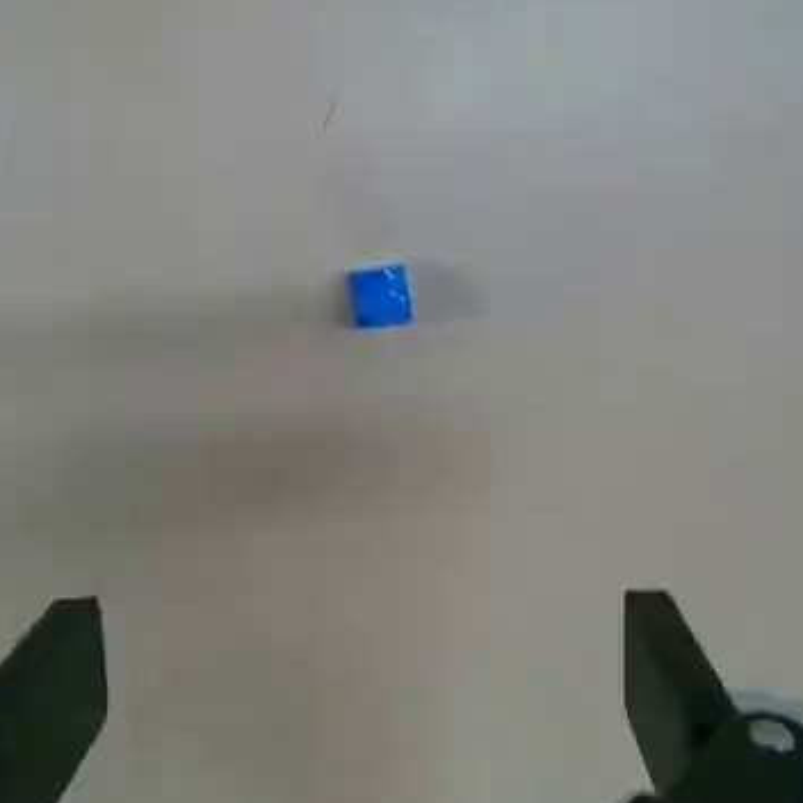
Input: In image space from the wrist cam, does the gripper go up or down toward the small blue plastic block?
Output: up
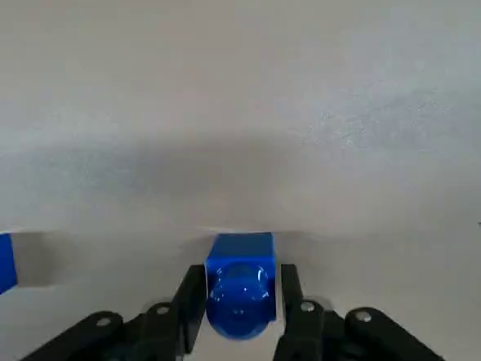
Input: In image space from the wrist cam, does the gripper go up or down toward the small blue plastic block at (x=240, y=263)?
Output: up
